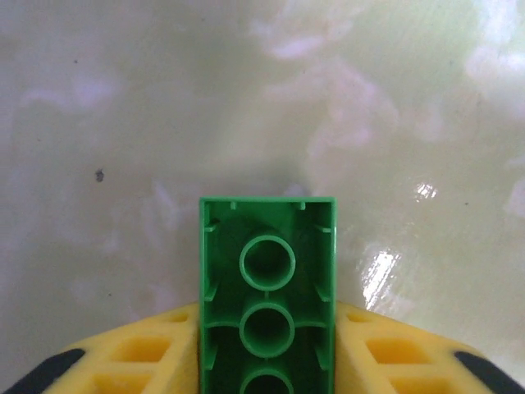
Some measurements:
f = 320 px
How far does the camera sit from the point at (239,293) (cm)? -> Depth: 8.7 centimetres.
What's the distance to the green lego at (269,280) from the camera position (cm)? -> It's about 7.8 centimetres away.
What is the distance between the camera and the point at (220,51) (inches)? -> Somewhere near 3.8 inches.
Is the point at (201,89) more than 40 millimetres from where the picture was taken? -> Yes.
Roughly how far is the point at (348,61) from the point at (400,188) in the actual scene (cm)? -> approx 4.2 centimetres
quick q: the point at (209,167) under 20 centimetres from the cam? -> Yes.
